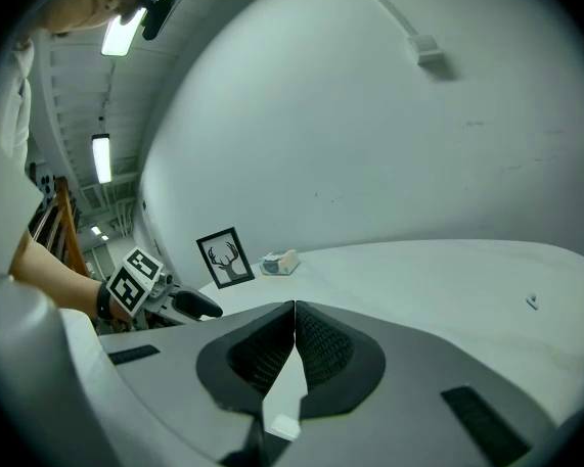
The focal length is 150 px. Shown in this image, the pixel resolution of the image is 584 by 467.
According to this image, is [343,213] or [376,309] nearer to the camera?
[376,309]

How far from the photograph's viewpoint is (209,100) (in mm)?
681

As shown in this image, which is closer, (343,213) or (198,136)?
(343,213)

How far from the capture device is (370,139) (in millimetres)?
405

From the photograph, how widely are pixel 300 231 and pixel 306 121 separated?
0.437 metres

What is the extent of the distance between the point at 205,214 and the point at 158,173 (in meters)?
1.168

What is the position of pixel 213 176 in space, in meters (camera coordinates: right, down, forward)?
(-0.481, -0.345, 0.854)

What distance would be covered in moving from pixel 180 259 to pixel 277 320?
7.315 ft

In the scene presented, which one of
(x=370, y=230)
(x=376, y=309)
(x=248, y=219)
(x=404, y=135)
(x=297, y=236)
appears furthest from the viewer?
(x=248, y=219)

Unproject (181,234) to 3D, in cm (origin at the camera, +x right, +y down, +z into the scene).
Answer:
(-116.7, 1.7, 145.0)

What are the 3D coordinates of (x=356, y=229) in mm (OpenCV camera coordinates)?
(233, -14, 532)

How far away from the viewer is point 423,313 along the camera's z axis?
19.3cm

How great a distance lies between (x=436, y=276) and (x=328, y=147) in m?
0.489

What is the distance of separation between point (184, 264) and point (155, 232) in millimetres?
1209

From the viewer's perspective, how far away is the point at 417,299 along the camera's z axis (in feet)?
0.733

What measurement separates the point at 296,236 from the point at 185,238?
4.347 feet

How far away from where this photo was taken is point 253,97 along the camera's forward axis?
21.49 inches

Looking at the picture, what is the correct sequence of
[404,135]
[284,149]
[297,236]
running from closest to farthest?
[404,135]
[284,149]
[297,236]

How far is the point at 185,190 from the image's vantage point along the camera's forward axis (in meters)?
1.111

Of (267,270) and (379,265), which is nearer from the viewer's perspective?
(379,265)

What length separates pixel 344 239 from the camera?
571mm

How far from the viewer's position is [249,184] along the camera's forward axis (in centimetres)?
72.3

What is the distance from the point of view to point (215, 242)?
20.33 inches
